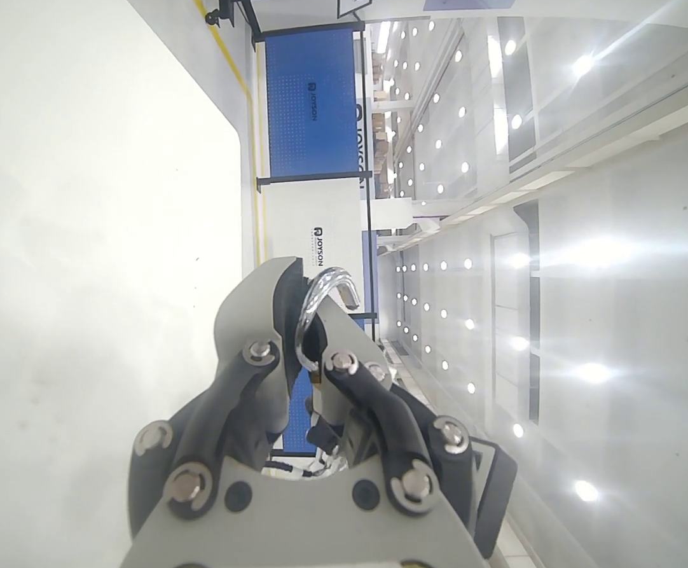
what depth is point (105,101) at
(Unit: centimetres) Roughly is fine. 26
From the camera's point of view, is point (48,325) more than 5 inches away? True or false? True.
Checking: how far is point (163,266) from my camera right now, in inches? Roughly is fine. 14
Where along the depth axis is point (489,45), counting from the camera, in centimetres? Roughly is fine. 464
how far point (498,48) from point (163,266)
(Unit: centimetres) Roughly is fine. 615
